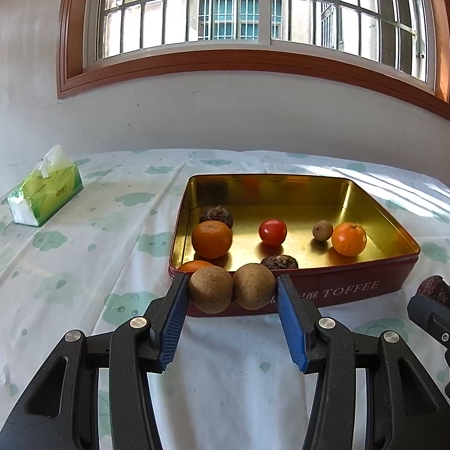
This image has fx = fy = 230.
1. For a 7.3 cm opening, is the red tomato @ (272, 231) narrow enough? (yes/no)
Yes.
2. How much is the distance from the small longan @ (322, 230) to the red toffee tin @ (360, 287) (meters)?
~0.090 m.
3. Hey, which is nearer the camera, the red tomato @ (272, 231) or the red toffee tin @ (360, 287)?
The red toffee tin.
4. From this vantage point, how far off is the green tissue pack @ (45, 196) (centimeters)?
~26.9 cm.
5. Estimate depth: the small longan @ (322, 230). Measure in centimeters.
~24.6 cm.
